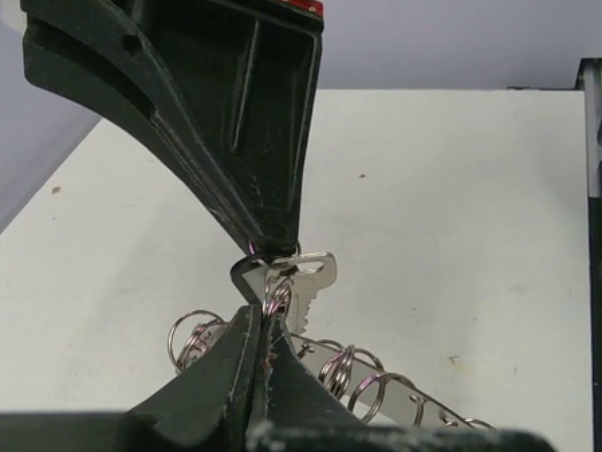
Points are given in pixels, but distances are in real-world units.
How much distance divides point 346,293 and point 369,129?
10.54 inches

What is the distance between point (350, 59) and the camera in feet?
2.648

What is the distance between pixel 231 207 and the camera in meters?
0.164

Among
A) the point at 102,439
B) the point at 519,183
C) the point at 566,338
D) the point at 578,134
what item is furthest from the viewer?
the point at 578,134

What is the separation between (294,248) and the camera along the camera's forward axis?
164mm

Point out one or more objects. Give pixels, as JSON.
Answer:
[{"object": "silver key", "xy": [309, 271]}]

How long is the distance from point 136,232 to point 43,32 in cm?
48.3

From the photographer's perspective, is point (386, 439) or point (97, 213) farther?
point (97, 213)

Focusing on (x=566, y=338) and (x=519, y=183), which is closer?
(x=566, y=338)

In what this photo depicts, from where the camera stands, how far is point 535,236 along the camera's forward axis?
0.526 m

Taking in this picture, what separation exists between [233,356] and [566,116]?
2.148ft

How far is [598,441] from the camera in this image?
38.0cm

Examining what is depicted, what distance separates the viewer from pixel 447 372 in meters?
0.440

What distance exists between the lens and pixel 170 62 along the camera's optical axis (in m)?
0.167

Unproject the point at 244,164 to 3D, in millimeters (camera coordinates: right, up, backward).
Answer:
(-18, 19, -166)

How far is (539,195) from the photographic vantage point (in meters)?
0.565

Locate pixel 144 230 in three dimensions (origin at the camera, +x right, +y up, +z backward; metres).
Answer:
(-0.193, -0.005, -0.641)

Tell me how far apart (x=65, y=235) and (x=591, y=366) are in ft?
1.958
